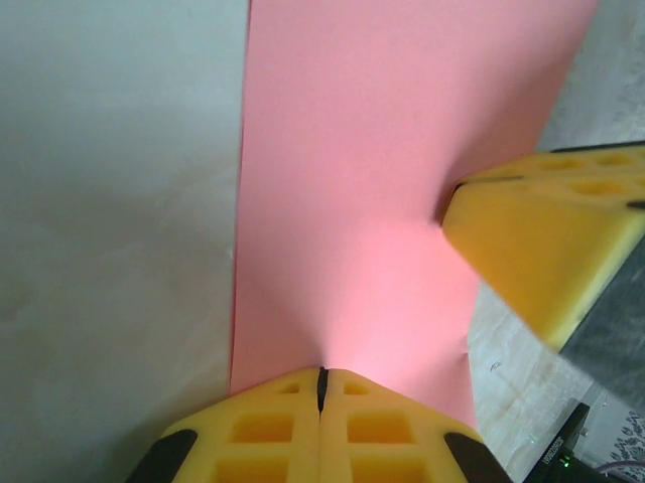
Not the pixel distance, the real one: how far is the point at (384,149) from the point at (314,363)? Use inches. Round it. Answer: 2 inches
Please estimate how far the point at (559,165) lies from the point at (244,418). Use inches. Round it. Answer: 4 inches
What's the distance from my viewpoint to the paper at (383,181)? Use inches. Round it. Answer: 3 inches
